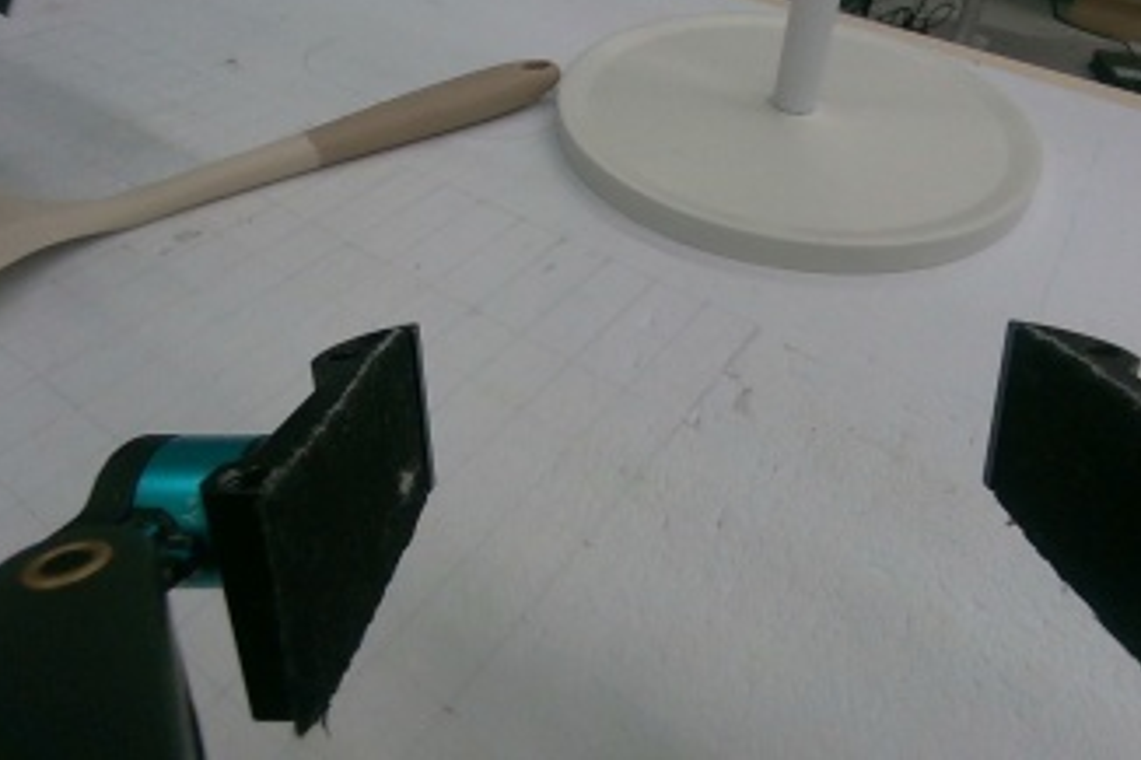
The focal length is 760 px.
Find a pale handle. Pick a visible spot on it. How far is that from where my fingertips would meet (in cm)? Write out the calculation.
Where the fingertips would meet: pixel (689, 383), depth ≈ 11.2 cm
Pale handle: pixel (474, 99), depth ≈ 32.1 cm
Forward = object depth - fingertip depth = 32.1 - 11.2 = 20.9 cm
Right of the fingertips ≈ -7.4 cm
Down from the fingertips ≈ -10.7 cm
Total distance = √(forward² + right² + down²) = √(20.9² + (-7.4)² + (-10.7)²) = 24.6 cm
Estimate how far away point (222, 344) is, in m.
0.227
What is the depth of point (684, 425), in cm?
21.3
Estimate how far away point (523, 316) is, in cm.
24.3
